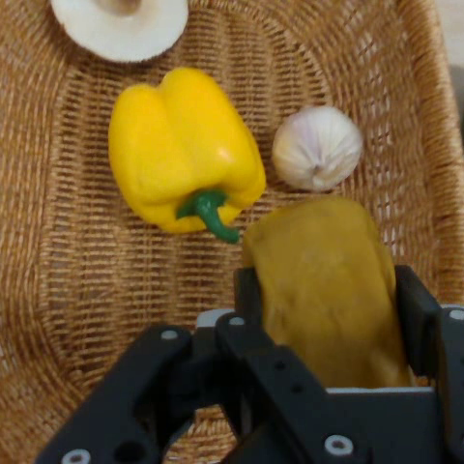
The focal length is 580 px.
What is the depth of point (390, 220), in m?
0.323
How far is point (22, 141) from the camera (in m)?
0.345
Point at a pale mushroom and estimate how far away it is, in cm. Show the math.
Location: (120, 21)
Edge pixels: (66, 31), (182, 31)
Span in pixels = 182 − 66 = 116 px
Real span ≈ 6.7 cm
Distance = focal length × real span / span in pixels = 580 × 6.7 / 116 = 33.5 cm
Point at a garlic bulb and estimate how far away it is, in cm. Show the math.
Location: (317, 147)
Edge pixels: (284, 180), (348, 117)
Span in pixels = √((348 − 284)² + (180 − 117)²) = 90 px
Real span ≈ 4.8 cm
Distance = focal length × real span / span in pixels = 580 × 4.8 / 90 = 30.9 cm
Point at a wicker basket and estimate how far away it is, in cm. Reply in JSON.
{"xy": [6, 291], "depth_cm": 31.6}
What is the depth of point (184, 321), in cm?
32.1
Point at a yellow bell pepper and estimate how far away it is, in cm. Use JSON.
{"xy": [182, 159], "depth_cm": 28.0}
